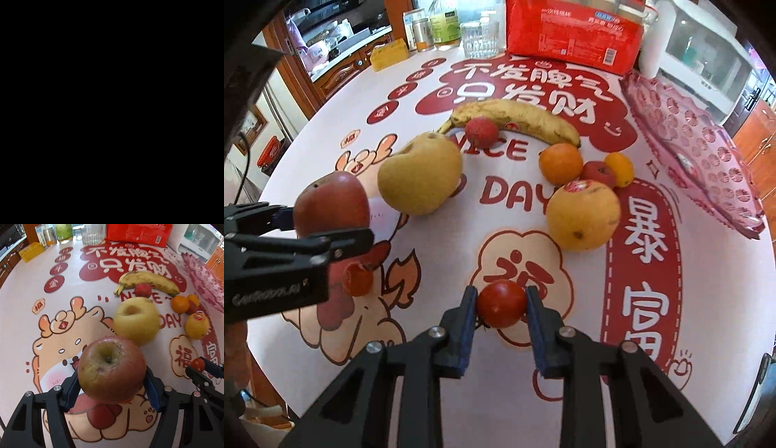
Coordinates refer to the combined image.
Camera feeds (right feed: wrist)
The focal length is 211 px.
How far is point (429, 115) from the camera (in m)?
0.241
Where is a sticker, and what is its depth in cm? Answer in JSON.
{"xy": [576, 186], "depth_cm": 13.2}
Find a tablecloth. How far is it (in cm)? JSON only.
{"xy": [430, 310], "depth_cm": 15.0}
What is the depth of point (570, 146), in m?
0.167
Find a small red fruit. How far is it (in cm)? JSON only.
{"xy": [481, 131], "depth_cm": 18.7}
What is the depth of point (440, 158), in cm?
14.2
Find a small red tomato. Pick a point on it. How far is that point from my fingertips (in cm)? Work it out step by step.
Where the fingertips would meet: at (502, 295), depth ≈ 12.9 cm
Small red tomato: at (502, 303), depth ≈ 10.4 cm
Forward = object depth - fingertip depth = 10.4 - 12.9 = -2.5 cm
Right of the fingertips ≈ -0.1 cm
Down from the fingertips ≈ -0.3 cm
Straight-line distance = √(forward² + right² + down²) = √((-2.5)² + (-0.1)² + (-0.3)²) = 2.5 cm
